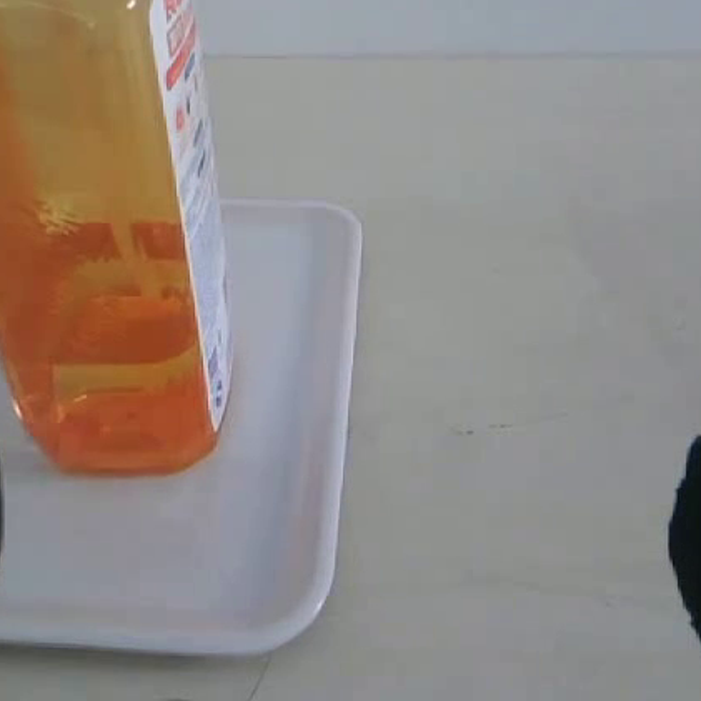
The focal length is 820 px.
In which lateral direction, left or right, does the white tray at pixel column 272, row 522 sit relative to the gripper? left
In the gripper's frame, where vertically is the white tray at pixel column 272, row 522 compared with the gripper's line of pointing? down 125 millimetres
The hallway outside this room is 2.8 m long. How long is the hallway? 2.8 m long
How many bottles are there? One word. One
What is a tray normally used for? It is used for holding or carrying items.
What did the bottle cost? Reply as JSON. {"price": null, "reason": "can't tell from the photo"}
